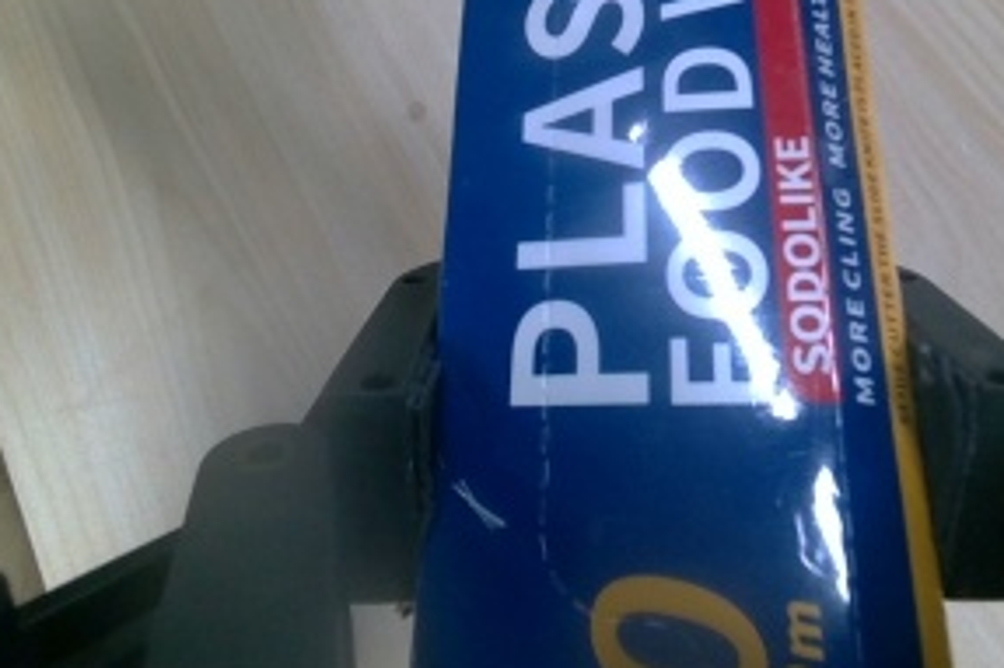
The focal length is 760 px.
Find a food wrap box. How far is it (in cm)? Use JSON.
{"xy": [680, 536], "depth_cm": 6.0}
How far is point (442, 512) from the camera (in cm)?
6.5
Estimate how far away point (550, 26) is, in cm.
7.6
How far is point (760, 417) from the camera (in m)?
0.062
